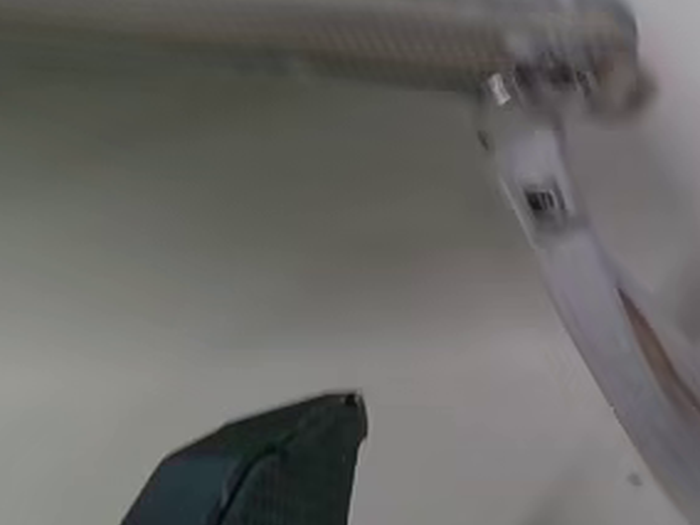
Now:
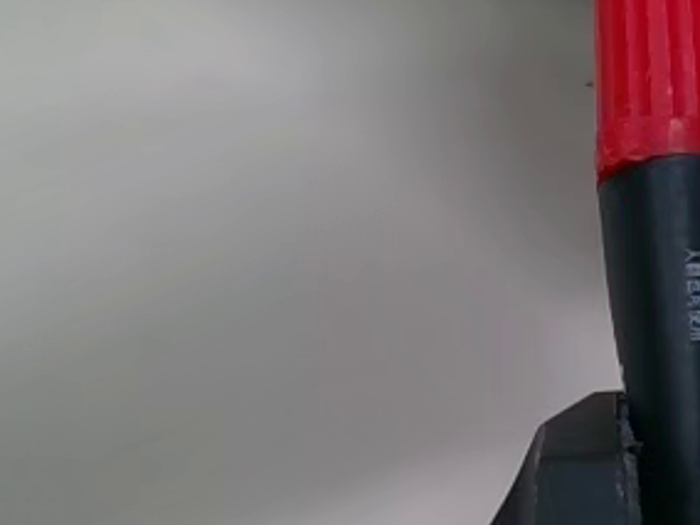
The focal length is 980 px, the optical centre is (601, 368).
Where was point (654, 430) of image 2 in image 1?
on the gripper
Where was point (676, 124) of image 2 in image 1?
moved
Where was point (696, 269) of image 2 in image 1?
moved
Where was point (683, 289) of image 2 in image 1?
moved
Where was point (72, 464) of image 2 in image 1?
out of view
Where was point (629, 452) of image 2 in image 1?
on the gripper
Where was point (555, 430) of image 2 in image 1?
on the gripper
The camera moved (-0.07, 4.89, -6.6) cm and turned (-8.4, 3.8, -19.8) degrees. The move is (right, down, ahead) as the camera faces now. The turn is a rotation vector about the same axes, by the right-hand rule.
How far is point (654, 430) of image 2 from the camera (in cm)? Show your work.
Match in image 1: it moves with the camera, so can't triangulate
Depth by eye ≈ 8.8 cm
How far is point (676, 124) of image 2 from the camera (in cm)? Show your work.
Match in image 1: it moved, so can't triangulate
Depth by eye ≈ 9.0 cm
